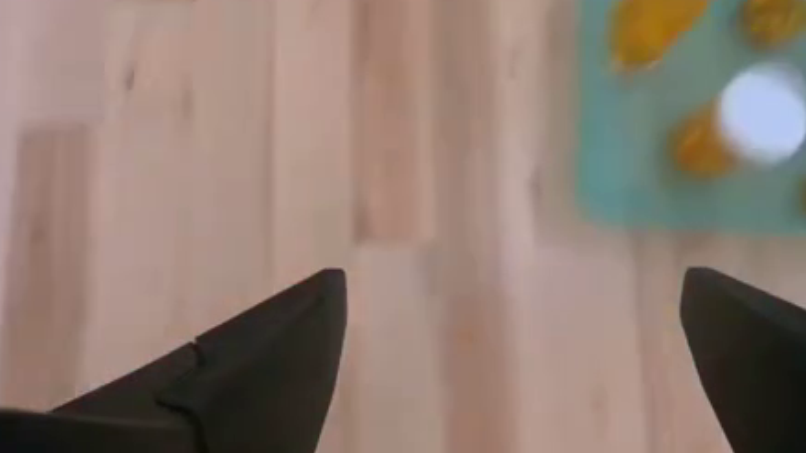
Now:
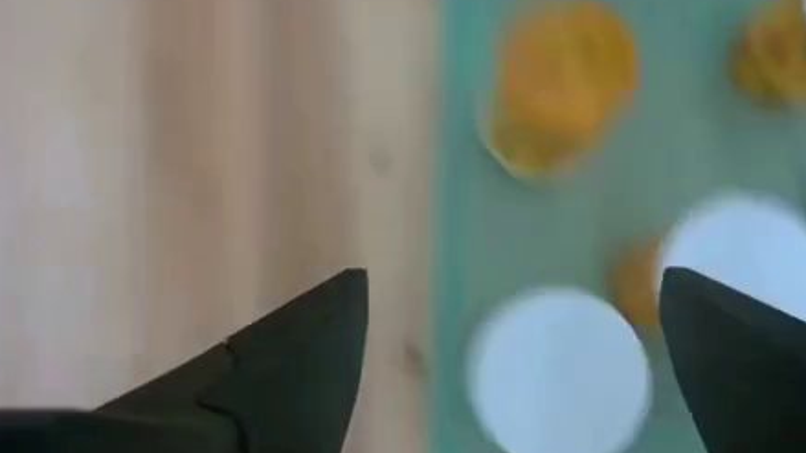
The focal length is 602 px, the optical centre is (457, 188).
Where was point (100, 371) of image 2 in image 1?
[329, 195]
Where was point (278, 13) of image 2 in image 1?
out of view
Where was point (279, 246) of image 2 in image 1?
[445, 126]
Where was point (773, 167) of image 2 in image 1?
hidden
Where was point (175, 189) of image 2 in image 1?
[378, 87]
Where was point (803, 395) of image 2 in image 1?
on the gripper
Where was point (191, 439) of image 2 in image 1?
on the gripper
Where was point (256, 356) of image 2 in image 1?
on the gripper
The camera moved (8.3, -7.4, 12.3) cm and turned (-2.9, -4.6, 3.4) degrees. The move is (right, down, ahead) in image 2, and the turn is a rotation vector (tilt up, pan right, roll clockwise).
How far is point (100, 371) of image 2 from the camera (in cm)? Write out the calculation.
In image 1: (329, 195)
Lens distortion: small
Corrected for the turn = (329, 195) rotated by (2.9, 4.6, -3.4) degrees = (378, 171)
Disparity in x = 378 - 100 = 278 px
Pixels from centre = 378 - 457 = -79 px
Depth = (focal length × move right - pixels from centre × move ahead) / disparity = (602 × 8.3 - (-79) × 12.3) / 278 = (4996.6 - (-971.7)) / 278 = 5968.3 / 278 = 21.5 cm
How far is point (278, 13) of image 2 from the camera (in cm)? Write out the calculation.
In image 1: out of view, so can't triangulate
Depth ≈ 23.3 cm
